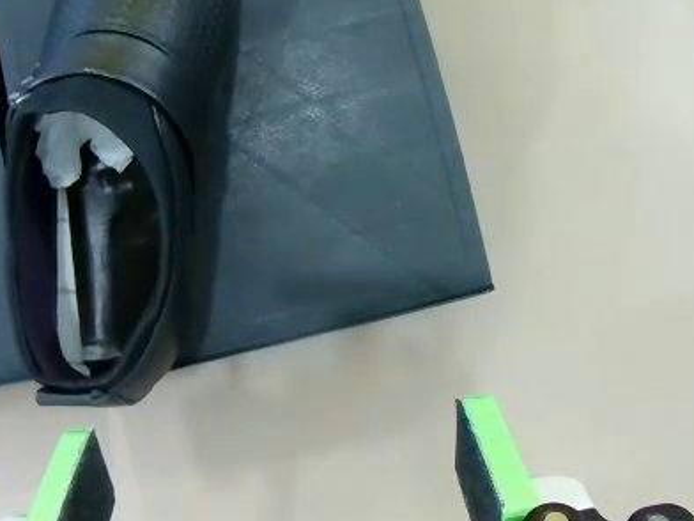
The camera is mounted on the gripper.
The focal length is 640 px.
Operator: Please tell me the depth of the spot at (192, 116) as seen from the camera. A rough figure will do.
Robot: 9 inches
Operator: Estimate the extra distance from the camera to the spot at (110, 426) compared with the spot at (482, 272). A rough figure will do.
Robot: 2 inches
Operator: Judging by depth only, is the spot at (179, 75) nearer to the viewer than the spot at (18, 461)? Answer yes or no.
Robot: Yes
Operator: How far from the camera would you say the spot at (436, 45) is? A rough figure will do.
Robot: 16 inches
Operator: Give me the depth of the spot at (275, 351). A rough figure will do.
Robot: 15 inches
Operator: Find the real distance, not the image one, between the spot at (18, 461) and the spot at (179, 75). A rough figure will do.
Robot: 11 inches
